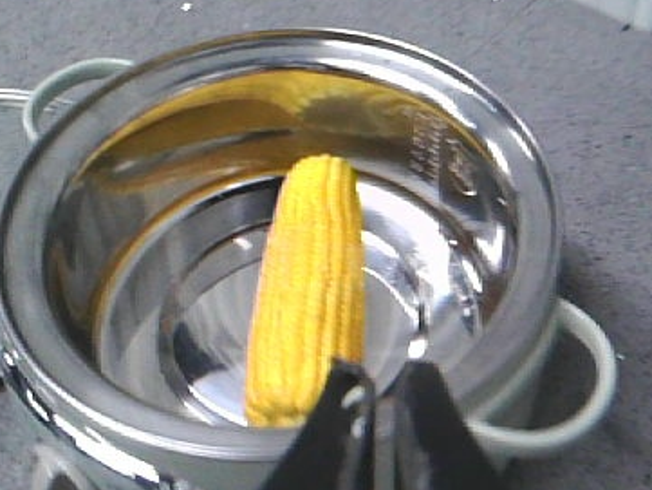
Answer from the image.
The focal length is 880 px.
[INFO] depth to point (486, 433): 31.4 centimetres
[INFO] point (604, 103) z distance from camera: 59.7 centimetres
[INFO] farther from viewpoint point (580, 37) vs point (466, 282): point (580, 37)
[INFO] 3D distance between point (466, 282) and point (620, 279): 13.1 centimetres
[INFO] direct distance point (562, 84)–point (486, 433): 36.3 centimetres
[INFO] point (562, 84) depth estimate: 60.9 centimetres
